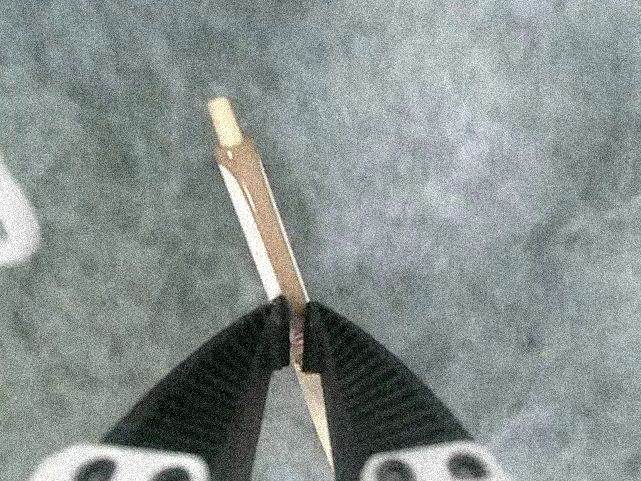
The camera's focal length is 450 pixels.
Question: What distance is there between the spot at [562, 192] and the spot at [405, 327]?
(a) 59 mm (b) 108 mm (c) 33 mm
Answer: a

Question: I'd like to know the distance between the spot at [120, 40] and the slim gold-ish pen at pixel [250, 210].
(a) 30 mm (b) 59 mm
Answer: b

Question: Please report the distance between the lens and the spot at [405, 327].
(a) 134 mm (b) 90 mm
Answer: a

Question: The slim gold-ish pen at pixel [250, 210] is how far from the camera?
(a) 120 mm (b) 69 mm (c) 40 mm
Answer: a

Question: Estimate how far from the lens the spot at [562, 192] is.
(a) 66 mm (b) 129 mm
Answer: b

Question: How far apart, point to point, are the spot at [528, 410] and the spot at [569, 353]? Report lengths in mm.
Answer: 22 mm.

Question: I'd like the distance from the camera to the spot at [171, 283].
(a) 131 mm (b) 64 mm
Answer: a

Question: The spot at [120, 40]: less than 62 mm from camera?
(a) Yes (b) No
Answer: b

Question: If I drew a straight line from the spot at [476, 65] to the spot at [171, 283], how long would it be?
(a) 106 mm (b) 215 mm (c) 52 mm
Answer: a

